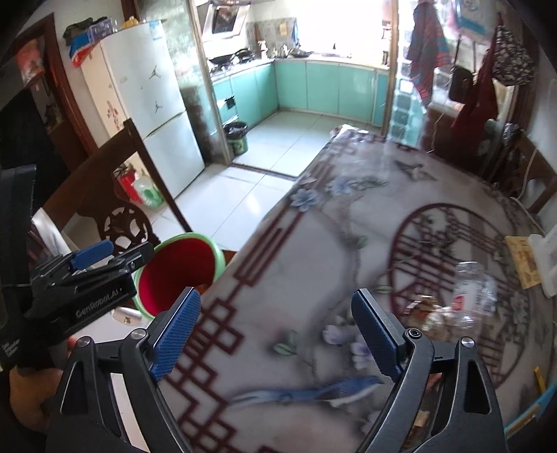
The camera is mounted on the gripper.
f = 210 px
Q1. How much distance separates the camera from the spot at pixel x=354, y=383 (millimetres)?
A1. 219

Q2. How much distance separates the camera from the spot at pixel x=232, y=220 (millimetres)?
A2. 1450

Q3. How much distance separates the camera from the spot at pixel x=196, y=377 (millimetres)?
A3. 241

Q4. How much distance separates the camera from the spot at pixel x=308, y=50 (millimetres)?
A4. 2007

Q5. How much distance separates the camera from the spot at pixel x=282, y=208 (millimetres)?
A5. 429

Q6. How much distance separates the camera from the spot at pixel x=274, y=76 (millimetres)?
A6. 2247

